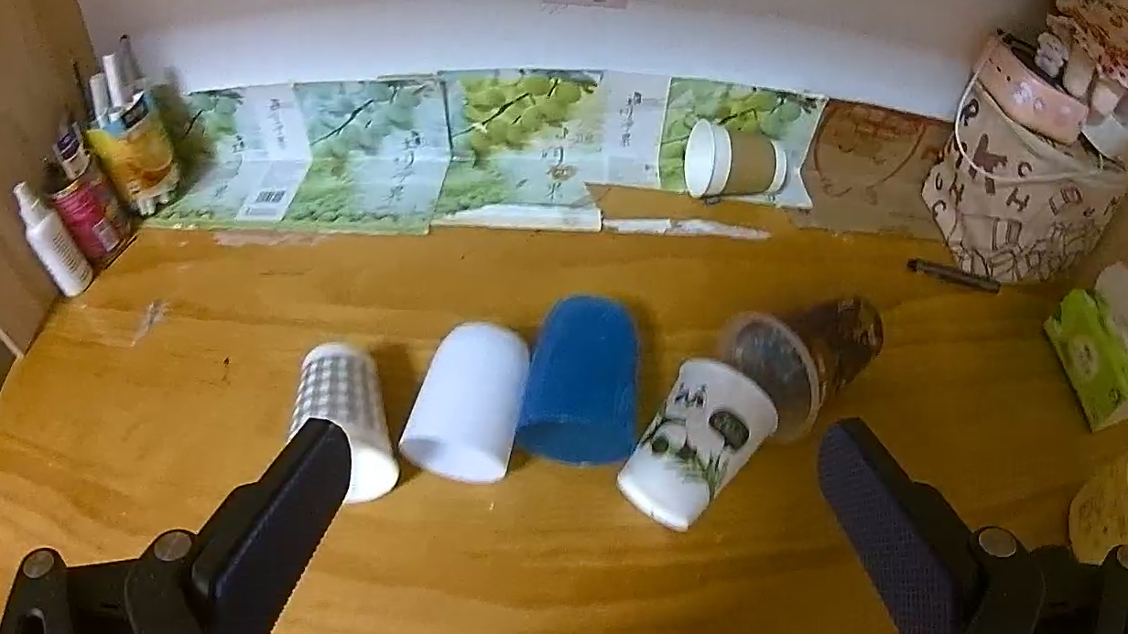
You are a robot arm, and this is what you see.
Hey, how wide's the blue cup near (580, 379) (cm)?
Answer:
7
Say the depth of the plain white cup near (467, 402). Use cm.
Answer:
32
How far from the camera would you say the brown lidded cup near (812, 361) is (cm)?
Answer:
32
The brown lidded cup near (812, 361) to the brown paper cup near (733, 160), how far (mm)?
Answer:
241
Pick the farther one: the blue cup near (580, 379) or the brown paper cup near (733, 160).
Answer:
brown paper cup
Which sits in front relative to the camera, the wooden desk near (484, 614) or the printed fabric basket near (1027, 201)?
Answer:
wooden desk
